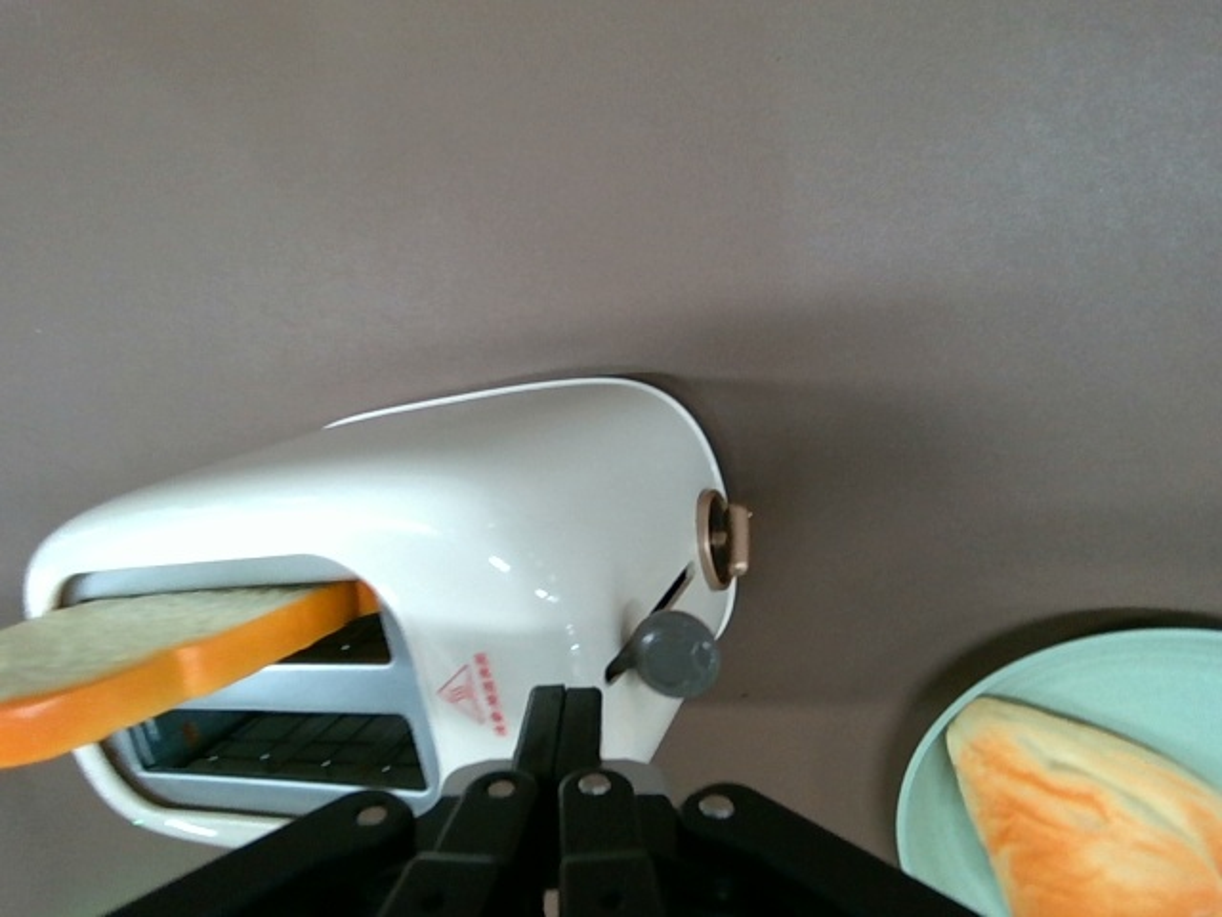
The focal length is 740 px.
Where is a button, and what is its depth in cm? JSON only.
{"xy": [674, 654], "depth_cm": 19.4}
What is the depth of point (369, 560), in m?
0.193
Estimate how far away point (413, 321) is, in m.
0.359
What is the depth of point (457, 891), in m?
0.079
